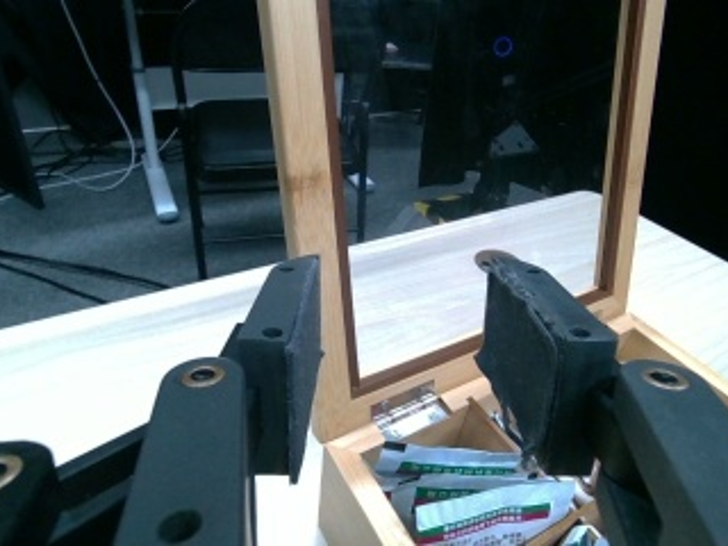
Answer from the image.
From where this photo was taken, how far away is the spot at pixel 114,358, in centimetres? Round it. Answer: 35 centimetres from the camera.
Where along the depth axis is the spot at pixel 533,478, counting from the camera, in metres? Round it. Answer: Around 0.22 metres.
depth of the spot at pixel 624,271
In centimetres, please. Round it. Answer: Maybe 32 centimetres.
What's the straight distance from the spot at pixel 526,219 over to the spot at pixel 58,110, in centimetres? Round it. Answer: Roughly 206 centimetres in a straight line.
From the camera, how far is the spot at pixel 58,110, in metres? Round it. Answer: 1.82 metres or so.
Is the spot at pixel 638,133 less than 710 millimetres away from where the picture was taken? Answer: Yes.
